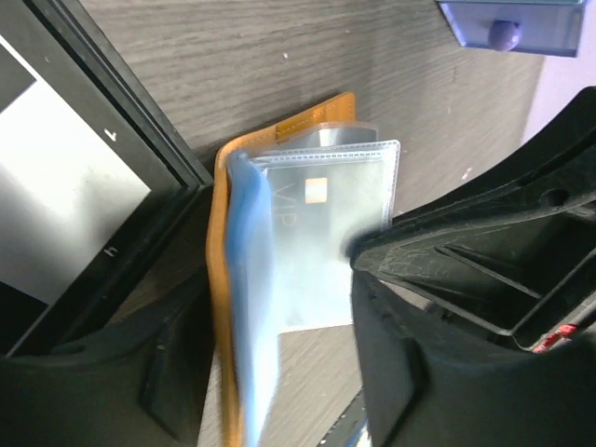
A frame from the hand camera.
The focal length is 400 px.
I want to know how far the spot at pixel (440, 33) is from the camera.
Roughly 26.5cm

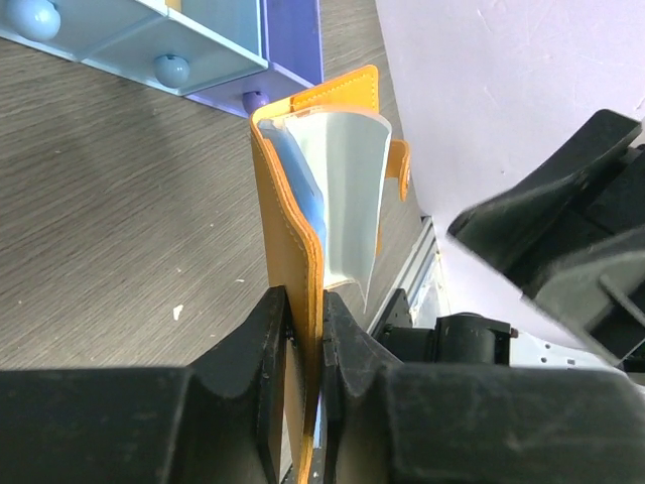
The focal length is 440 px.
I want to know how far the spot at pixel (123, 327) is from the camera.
Roughly 24.8cm

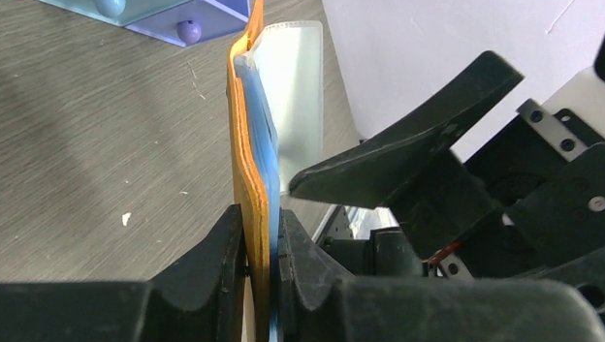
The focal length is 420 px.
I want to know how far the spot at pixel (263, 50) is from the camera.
Roughly 17.5cm

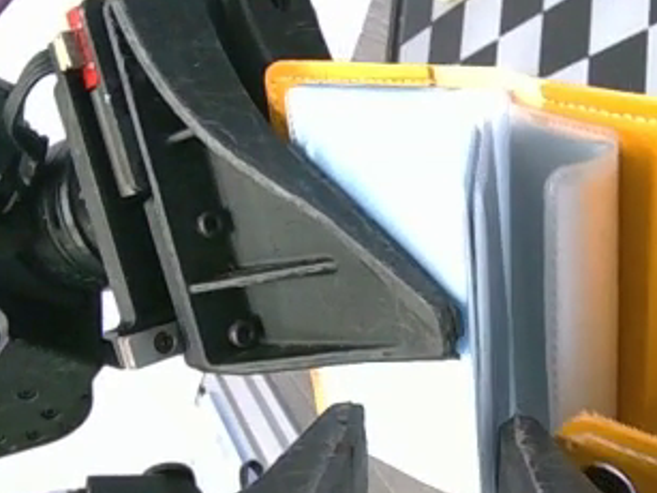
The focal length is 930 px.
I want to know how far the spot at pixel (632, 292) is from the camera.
Roughly 15.5cm

